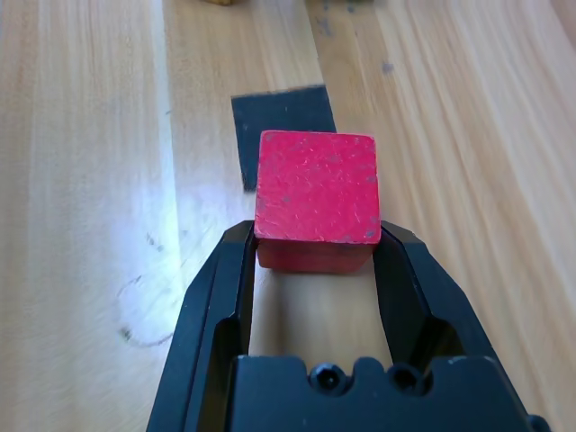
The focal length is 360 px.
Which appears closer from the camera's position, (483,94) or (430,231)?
(430,231)

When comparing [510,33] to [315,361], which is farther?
[510,33]

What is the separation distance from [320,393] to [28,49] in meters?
0.231

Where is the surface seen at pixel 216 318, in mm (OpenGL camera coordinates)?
(-14, -22, -78)

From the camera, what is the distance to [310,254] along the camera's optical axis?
0.393 feet

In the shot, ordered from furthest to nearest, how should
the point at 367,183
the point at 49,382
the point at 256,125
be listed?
the point at 256,125 → the point at 49,382 → the point at 367,183

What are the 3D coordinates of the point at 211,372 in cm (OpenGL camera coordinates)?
(-1.4, -3.1, -7.0)

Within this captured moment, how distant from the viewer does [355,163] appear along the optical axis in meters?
0.119

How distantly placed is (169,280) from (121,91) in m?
0.104

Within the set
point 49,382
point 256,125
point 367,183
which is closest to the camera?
point 367,183

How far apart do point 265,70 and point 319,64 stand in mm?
29

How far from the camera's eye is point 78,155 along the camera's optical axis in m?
0.172

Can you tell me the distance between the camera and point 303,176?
0.117 m

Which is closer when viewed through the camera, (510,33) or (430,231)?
(430,231)

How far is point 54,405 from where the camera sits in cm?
13.7

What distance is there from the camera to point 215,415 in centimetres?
6.7

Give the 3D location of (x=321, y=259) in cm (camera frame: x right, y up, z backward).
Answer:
(1.4, -1.5, -12.4)

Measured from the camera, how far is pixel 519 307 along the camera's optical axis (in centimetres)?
14.7

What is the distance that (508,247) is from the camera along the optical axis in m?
0.156

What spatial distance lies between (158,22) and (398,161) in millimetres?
153

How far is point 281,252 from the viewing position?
121 mm

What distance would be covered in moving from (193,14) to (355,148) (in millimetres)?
141
